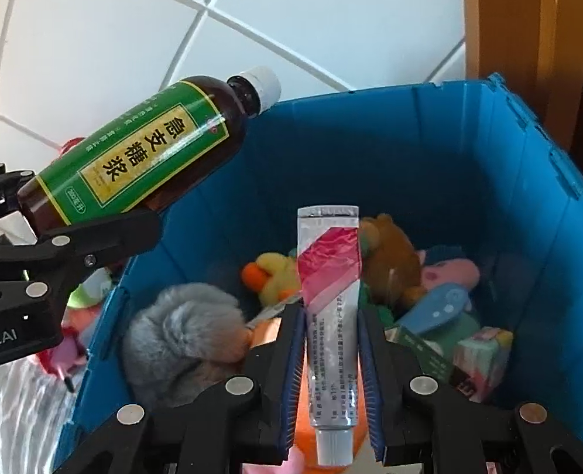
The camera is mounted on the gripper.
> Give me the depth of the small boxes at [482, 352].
Somewhere near 0.329 metres.
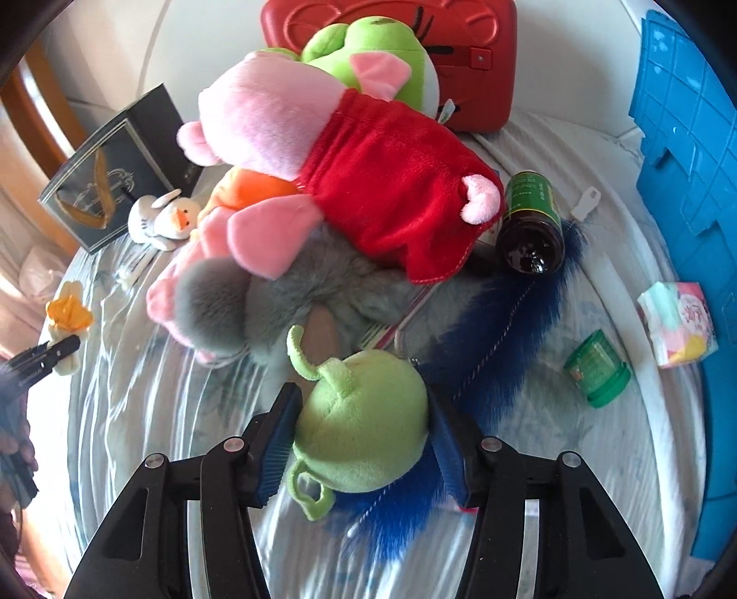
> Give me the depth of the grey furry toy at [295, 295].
Somewhere near 0.150 metres.
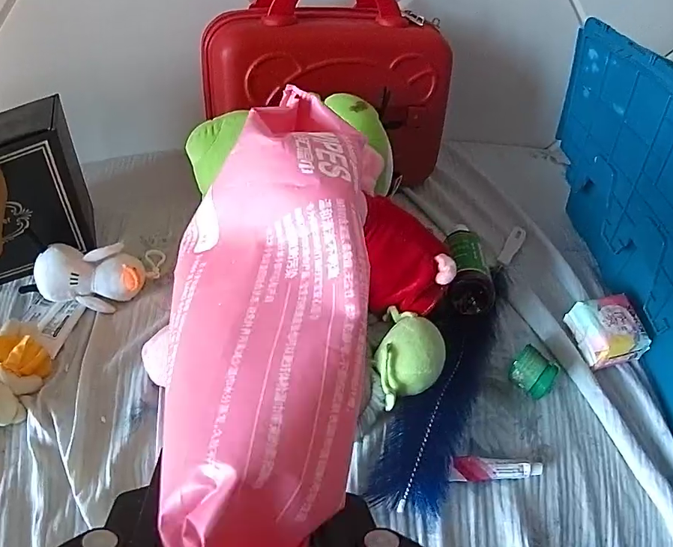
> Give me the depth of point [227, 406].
Somewhere near 0.081 metres.
